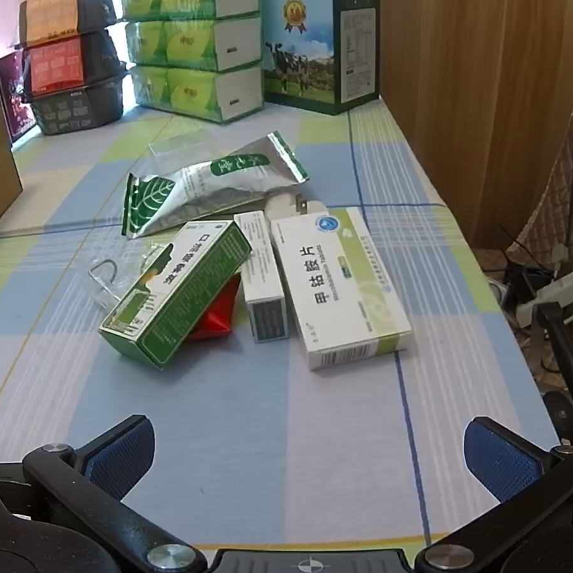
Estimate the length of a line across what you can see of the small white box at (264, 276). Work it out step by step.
True size ≈ 2.7 cm
Endpoints: (241, 281), (279, 273)
Size in pixels = √((279 - 241)² + (281 - 273)²) = 39 px
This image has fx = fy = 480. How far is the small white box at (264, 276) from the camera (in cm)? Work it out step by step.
Depth = focal length · true size / size in pixels = 480 · 2.7 / 39 = 33.2 cm
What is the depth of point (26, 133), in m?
0.758
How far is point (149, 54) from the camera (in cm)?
70.1
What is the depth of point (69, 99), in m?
0.679
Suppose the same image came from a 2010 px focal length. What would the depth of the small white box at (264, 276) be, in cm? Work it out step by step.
Depth = focal length · true size / size in pixels = 2010 · 2.7 / 39 = 139.2 cm
